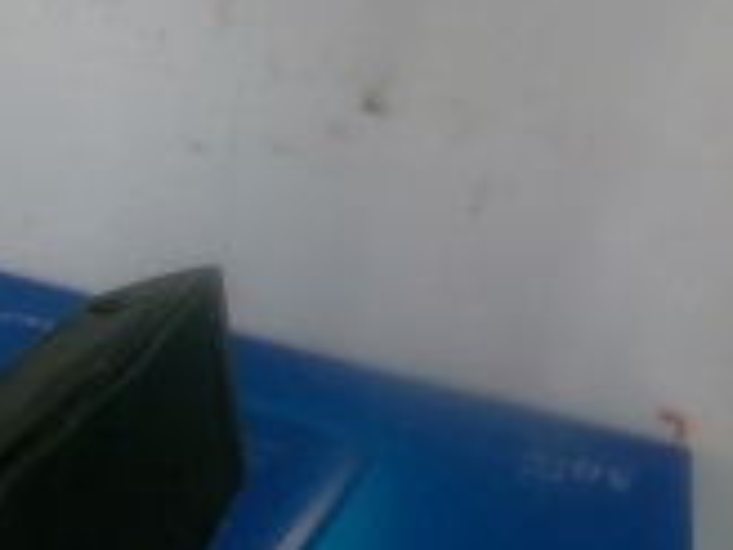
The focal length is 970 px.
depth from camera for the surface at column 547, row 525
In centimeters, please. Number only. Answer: 25.4
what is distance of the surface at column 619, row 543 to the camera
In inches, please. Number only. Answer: 9.9
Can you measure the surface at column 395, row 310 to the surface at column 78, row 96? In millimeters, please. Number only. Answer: 115
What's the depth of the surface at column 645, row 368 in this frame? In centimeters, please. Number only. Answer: 29.5
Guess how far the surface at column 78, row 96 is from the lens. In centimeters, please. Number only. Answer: 31.6
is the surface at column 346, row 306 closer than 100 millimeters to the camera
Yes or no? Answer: no
